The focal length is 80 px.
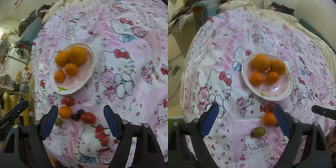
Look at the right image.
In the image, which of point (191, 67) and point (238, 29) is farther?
point (238, 29)

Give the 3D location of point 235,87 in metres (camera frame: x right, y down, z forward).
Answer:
(-0.046, 0.010, 0.223)

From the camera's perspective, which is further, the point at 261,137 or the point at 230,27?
the point at 230,27

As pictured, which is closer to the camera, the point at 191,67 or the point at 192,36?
the point at 191,67

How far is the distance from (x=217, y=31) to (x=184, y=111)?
38.6cm

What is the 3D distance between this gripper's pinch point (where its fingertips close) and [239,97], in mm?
88

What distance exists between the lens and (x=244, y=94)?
0.224m

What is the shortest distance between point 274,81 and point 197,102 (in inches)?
9.60

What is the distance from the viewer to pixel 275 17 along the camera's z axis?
0.770 meters

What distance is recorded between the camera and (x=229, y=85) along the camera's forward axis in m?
0.217

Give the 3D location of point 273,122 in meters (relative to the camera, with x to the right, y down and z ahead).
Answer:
(0.058, 0.103, 0.192)

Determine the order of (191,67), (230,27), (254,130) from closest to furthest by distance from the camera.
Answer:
(254,130) → (191,67) → (230,27)

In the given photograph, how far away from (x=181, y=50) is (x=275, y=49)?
91.0 cm

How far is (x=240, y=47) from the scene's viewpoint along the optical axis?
31.7 cm

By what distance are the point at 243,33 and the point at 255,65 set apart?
23.6 centimetres

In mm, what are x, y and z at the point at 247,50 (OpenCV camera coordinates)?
(-19, -141, 319)

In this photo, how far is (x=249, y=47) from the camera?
33.3 centimetres

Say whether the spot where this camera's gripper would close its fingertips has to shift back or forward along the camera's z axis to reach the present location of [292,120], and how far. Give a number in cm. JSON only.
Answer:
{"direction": "back", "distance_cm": 6.0}

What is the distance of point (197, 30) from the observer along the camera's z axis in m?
0.281

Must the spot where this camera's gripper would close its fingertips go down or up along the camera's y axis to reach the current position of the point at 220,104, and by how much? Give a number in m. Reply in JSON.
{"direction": "down", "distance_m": 0.020}

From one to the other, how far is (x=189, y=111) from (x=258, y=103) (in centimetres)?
21.5

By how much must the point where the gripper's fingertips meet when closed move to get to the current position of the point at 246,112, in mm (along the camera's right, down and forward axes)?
(-3, 46, 81)

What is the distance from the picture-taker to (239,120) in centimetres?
19.5

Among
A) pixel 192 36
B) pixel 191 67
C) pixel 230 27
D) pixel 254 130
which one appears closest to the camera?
pixel 254 130

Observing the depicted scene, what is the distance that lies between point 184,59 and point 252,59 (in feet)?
3.158

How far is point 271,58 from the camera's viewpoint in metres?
0.318

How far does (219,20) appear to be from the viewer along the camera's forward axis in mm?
290
